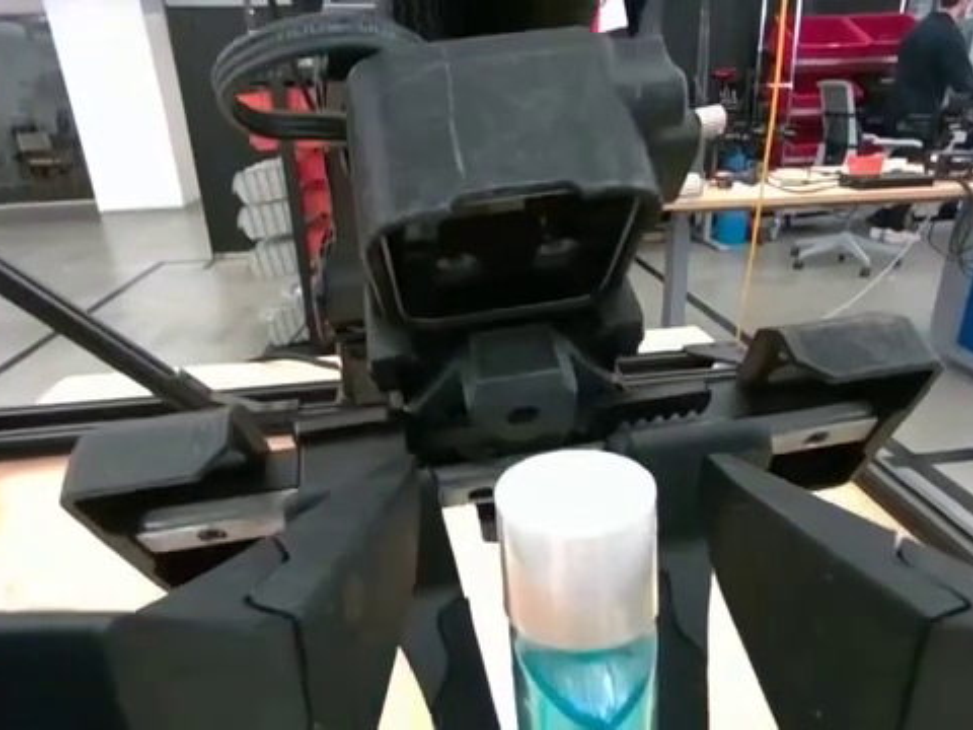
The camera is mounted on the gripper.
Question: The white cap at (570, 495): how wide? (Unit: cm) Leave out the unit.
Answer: 2.1

